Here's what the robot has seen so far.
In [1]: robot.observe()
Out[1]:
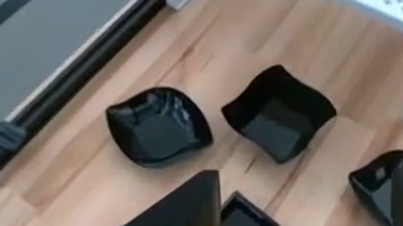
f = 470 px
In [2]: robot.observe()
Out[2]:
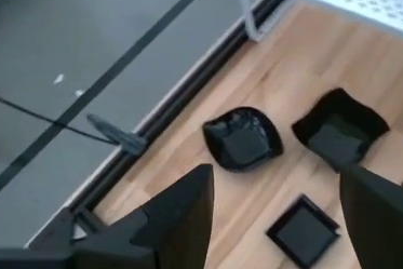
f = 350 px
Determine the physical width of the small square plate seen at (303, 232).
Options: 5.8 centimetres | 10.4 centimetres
5.8 centimetres
